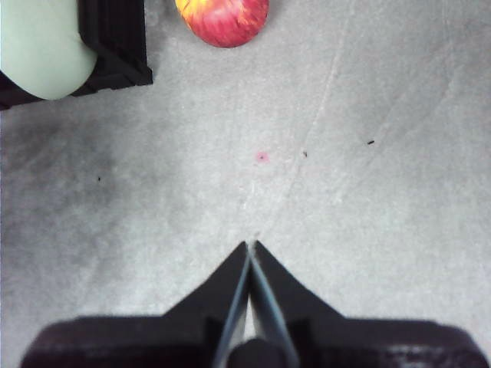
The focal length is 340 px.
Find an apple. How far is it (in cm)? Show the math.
Location: (223, 18)
Endpoints: (186, 24), (264, 24)
Apparent size = 264 − 186 = 78 px
True size ≈ 6.2 cm
Depth = focal length × true size ÷ apparent size = 340 × 6.2 ÷ 78 = 27.0 cm
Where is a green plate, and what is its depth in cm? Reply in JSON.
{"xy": [43, 54], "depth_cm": 21.9}
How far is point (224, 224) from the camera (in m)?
0.301
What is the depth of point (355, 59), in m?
0.289
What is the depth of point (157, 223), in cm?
31.5
